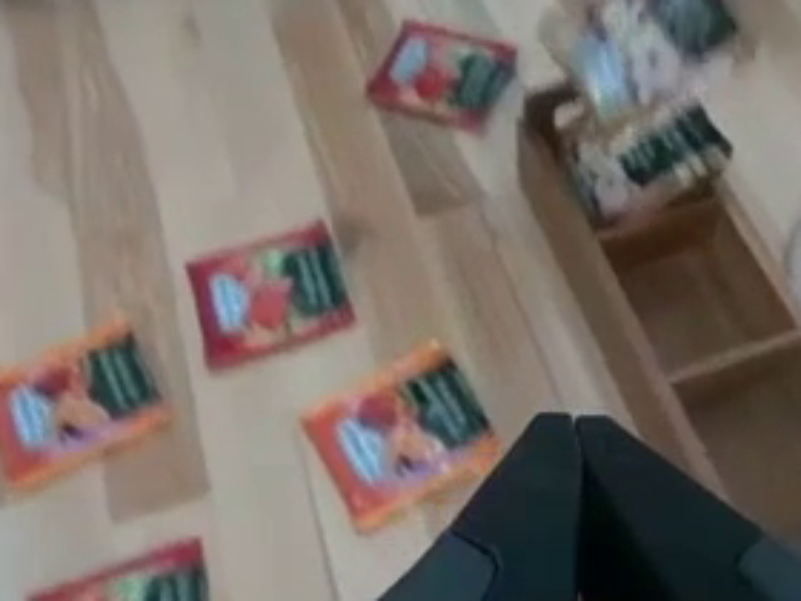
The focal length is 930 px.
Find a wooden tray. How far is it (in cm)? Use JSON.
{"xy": [745, 407], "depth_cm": 41.7}
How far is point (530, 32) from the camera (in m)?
0.566
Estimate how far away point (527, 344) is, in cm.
44.9
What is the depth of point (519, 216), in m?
0.491
